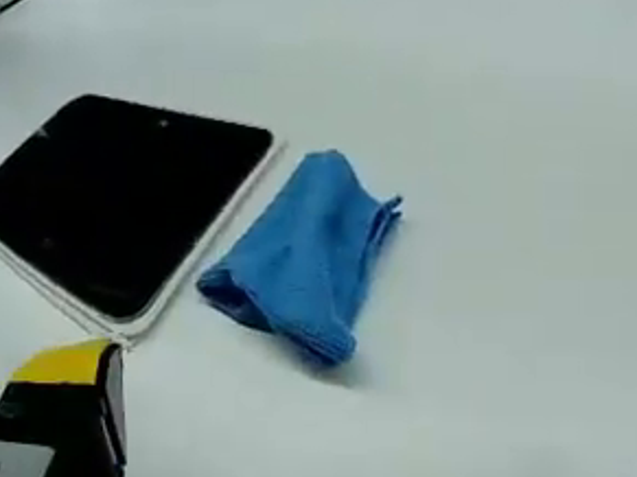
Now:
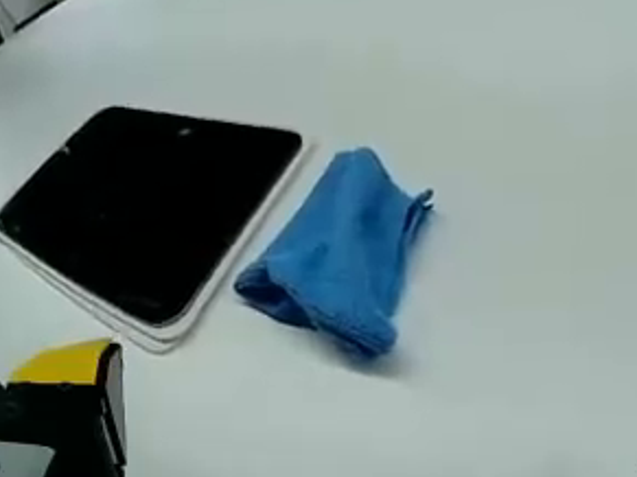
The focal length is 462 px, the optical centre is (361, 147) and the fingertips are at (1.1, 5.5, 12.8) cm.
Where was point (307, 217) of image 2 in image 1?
[272, 219]
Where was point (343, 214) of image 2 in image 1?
[309, 217]
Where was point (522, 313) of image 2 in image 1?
[488, 327]
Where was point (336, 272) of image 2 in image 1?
[297, 277]
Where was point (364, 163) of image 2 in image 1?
[334, 165]
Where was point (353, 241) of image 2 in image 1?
[317, 246]
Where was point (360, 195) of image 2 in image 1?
[327, 199]
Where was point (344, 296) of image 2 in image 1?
[305, 302]
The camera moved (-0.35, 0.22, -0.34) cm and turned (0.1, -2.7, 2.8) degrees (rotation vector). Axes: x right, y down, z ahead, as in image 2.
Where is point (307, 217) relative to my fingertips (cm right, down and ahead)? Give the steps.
Same point in image 1: (272, 219)
Lens distortion: small
Corrected for the turn = (272, 219) rotated by (-0.1, 2.7, -2.8) degrees = (298, 223)
Shift in x = 298 - 307 = -9 px, too small to triangulate
Depth by eye ~ 22.7 cm
Right of the camera = (x - centre x) * depth / focal length = (307 - 361) * 22.7 / 462 = -2.7 cm
Down from the camera = (y - centre y) * depth / focal length = (217 - 147) * 22.7 / 462 = 3.4 cm
Offset = (right, down, depth) - fingertips = (-2.7, 3.4, 22.7) - (1.1, 5.5, 12.8) = (-3.8, -2.1, 9.9) cm
Between the fingers? no
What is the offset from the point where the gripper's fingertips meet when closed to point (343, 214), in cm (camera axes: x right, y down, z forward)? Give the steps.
Same point in image 1: (309, 217)
Lens distortion: small
Corrected for the turn = (309, 217) rotated by (-0.1, 2.7, -2.8) degrees = (334, 219)
Shift in x = 334 - 343 = -9 px, too small to triangulate
Depth by eye ~ 21.7 cm
Right of the camera = (x - centre x) * depth / focal length = (343 - 361) * 21.7 / 462 = -0.8 cm
Down from the camera = (y - centre y) * depth / focal length = (214 - 147) * 21.7 / 462 = 3.1 cm
Offset = (right, down, depth) - fingertips = (-0.8, 3.1, 21.7) - (1.1, 5.5, 12.8) = (-1.9, -2.4, 8.9) cm
Between the fingers? no
